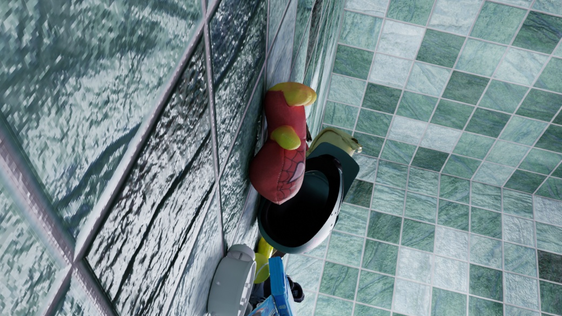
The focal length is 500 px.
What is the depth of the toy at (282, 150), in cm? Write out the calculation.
Endpoints: (295, 82), (271, 202)
Actual size ≈ 21.6 cm
Apparent size = √((295 - 271)² + (202 - 82)²) = 122 px
Depth = focal length × actual size / apparent size = 500 × 21.6 / 122 = 88.5 cm
